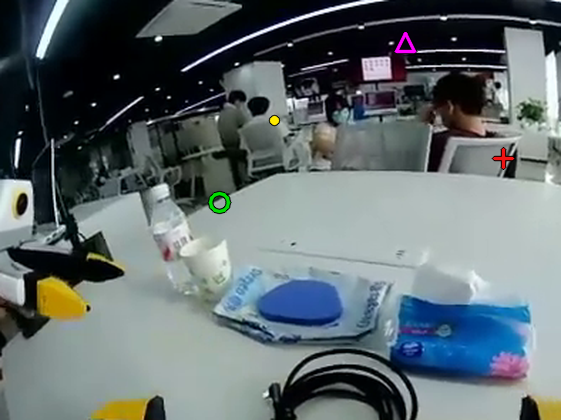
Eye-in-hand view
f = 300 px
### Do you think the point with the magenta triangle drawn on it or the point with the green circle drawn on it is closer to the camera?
the point with the green circle drawn on it

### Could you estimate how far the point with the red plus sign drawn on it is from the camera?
41.9 inches

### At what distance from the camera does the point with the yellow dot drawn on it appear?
122.4 inches

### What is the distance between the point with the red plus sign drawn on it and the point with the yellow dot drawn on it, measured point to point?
94.3 inches

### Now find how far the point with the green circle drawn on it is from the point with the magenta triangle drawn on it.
220.2 inches

